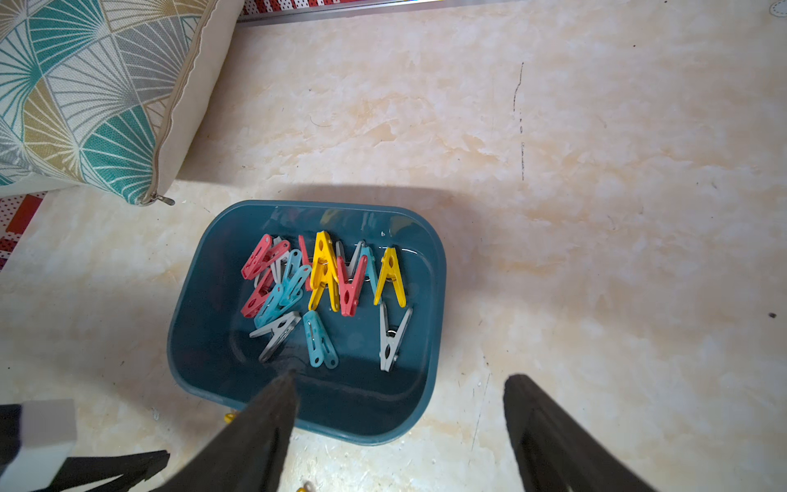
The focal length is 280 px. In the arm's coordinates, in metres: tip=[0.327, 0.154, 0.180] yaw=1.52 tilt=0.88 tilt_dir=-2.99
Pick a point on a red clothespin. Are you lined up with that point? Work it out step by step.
Red clothespin: pixel (266, 253)
Going straight down, the gripper lands at: (431, 383)
Gap right in the picture ≈ -0.181 m
Gap up in the picture ≈ 0.114 m
Picture right, in the arm's axes = (cos(yaw), sin(yaw)) = (cos(1.52), sin(1.52)) = (0.051, 0.999)
Picture up, in the arm's axes = (-sin(yaw), cos(yaw)) = (-0.999, 0.051)
Move = gap right × picture right + gap up × picture up = -0.181 × (0.051, 0.999) + 0.114 × (-0.999, 0.051) = (-0.123, -0.175) m
Goal = tip + move = (0.327, 0.154) + (-0.123, -0.175) = (0.204, -0.021) m
Distance to move = √((-0.123)² + (-0.175)²) = 0.214 m
Lined up (within 0.02 m)? 0.214 ≥ 0.02, so no
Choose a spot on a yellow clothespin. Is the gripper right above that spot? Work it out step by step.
Yellow clothespin: pixel (389, 272)
Going straight down, the gripper lands at: (431, 383)
Gap right in the picture ≈ -0.043 m
Gap up in the picture ≈ 0.088 m
Picture right, in the arm's axes = (cos(yaw), sin(yaw)) = (cos(1.52), sin(1.52)) = (0.051, 0.999)
Picture up, in the arm's axes = (-sin(yaw), cos(yaw)) = (-0.999, 0.051)
Move = gap right × picture right + gap up × picture up = -0.043 × (0.051, 0.999) + 0.088 × (-0.999, 0.051) = (-0.090, -0.038) m
Goal = tip + move = (0.327, 0.154) + (-0.090, -0.038) = (0.237, 0.116) m
Distance to move = √((-0.090)² + (-0.038)²) = 0.098 m
Lined up (within 0.02 m)? 0.098 ≥ 0.02, so no
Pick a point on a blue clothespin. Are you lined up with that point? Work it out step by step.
Blue clothespin: pixel (318, 342)
Going straight down, the gripper lands at: (431, 383)
Gap right in the picture ≈ -0.111 m
Gap up in the picture ≈ 0.027 m
Picture right, in the arm's axes = (cos(yaw), sin(yaw)) = (cos(1.52), sin(1.52)) = (0.051, 0.999)
Picture up, in the arm's axes = (-sin(yaw), cos(yaw)) = (-0.999, 0.051)
Move = gap right × picture right + gap up × picture up = -0.111 × (0.051, 0.999) + 0.027 × (-0.999, 0.051) = (-0.033, -0.110) m
Goal = tip + move = (0.327, 0.154) + (-0.033, -0.110) = (0.294, 0.044) m
Distance to move = √((-0.033)² + (-0.110)²) = 0.115 m
Lined up (within 0.02 m)? 0.115 ≥ 0.02, so no
